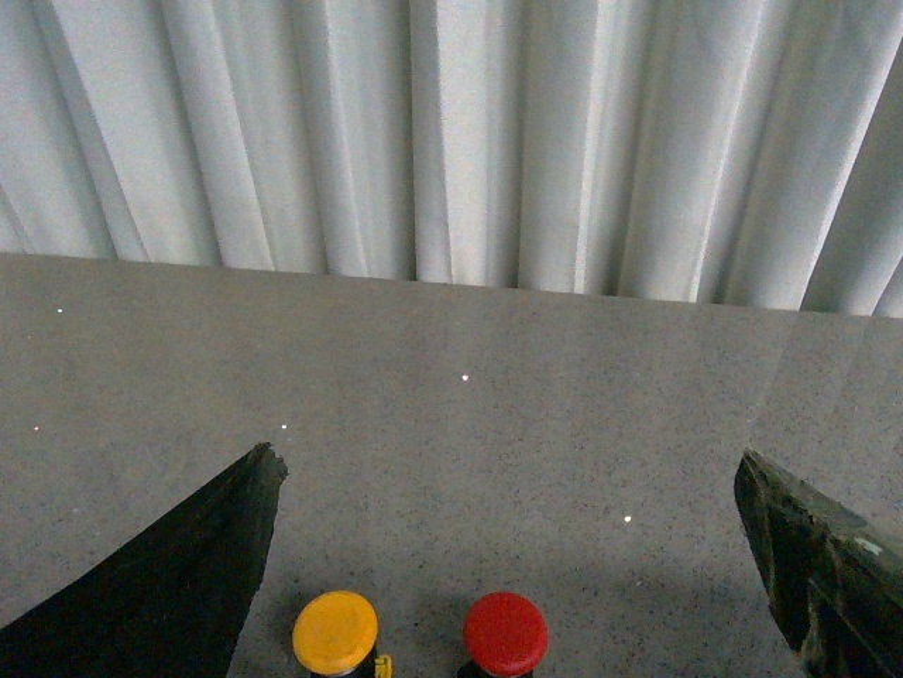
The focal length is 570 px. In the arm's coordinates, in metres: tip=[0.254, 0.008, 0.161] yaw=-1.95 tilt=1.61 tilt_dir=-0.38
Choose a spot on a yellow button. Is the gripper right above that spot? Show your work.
Yellow button: pixel (335, 632)
Where the gripper would land: below the image
Gap right in the image ≈ -0.056 m
Gap up in the image ≈ 0.081 m
Image right, in the arm's axes = (cos(yaw), sin(yaw)) = (cos(-1.95), sin(-1.95)) = (-0.370, -0.929)
Image up, in the arm's axes = (-sin(yaw), cos(yaw)) = (0.929, -0.370)
Move = gap right * image right + gap up * image up = -0.056 * (-0.370, -0.929) + 0.081 * (0.929, -0.370) = (0.096, 0.022) m
New position = tip + move = (0.254, 0.008) + (0.096, 0.022) = (0.350, 0.030) m
Distance to move = sqrt(0.096^2 + 0.022^2) = 0.098 m
Lined up (within 0.02 m)? 0.098 >= 0.02, so no
